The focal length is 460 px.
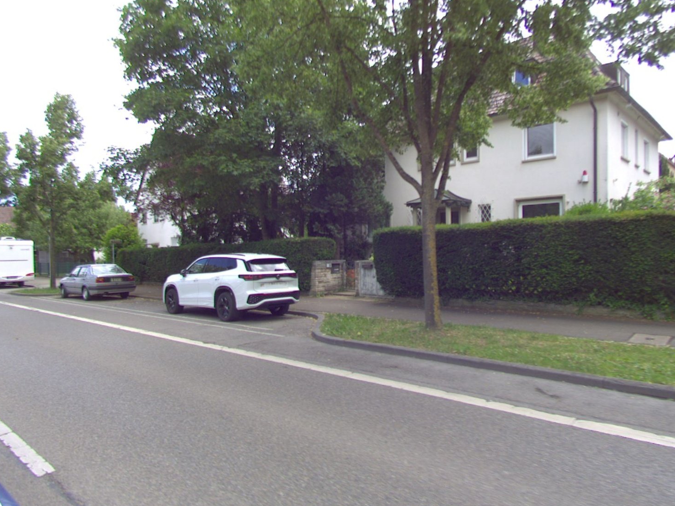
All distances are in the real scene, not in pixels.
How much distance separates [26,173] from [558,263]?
21.9m

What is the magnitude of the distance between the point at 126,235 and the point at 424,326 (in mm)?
26297

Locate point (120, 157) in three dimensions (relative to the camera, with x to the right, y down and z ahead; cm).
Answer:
(-828, -355, 1785)

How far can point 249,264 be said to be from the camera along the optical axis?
1106 cm

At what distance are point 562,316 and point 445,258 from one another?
3.14m

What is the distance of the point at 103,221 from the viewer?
36802 mm

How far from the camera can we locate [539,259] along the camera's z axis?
1002 centimetres

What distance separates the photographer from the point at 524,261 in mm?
10666

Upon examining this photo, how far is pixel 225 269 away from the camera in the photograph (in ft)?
37.4

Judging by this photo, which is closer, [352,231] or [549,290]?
[549,290]

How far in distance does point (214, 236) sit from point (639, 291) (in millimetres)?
24302

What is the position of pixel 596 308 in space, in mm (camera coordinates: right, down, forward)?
(5444, 1132, 9506)

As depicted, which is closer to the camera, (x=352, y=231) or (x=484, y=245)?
(x=484, y=245)

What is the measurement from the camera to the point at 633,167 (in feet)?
59.8

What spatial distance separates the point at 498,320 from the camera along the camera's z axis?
31.8ft

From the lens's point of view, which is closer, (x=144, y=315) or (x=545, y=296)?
(x=545, y=296)

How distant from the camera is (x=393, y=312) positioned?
11.8 meters

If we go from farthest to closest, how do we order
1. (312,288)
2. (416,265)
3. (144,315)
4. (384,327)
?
(312,288) > (144,315) > (416,265) > (384,327)

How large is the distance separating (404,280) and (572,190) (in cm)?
804

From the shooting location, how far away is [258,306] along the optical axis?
10.8 meters

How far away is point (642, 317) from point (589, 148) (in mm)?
8949

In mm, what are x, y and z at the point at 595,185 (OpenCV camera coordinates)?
(8922, -2280, 15627)

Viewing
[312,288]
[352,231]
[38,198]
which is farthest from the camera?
[38,198]
